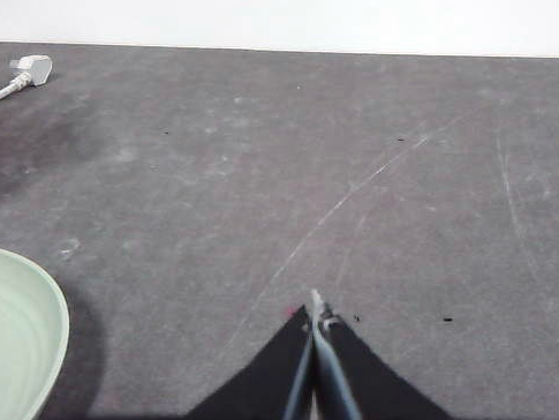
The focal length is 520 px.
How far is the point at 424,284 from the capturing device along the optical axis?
1.056 ft

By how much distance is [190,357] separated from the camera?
0.277 metres

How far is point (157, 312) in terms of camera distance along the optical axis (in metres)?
0.305

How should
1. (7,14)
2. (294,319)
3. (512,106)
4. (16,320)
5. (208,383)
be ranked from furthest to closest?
(7,14), (512,106), (16,320), (208,383), (294,319)

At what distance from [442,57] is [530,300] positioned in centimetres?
50.9

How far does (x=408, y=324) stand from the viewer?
293 mm

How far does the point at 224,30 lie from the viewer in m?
0.744

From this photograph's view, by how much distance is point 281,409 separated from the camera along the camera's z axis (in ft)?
0.264

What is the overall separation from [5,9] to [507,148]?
694 millimetres

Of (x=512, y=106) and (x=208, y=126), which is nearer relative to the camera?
(x=208, y=126)

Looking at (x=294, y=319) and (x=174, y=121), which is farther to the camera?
(x=174, y=121)

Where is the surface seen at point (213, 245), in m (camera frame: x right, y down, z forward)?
(-0.045, 0.024, 0.359)

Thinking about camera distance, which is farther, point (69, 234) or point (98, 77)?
point (98, 77)

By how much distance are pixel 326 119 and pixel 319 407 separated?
1.484ft

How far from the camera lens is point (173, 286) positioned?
0.324 metres

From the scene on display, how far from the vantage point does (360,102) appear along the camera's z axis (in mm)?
581

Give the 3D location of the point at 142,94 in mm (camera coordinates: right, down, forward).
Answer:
(-153, -130, 600)

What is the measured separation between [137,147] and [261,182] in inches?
5.19

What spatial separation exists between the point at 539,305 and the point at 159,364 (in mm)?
222

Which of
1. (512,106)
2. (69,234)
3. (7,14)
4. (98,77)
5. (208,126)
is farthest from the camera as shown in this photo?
(7,14)

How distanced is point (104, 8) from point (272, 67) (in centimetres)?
25.8

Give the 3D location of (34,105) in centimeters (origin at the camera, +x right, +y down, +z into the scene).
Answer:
(-25.6, -10.9, 56.8)

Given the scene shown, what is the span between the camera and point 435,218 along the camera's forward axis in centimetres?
38.4
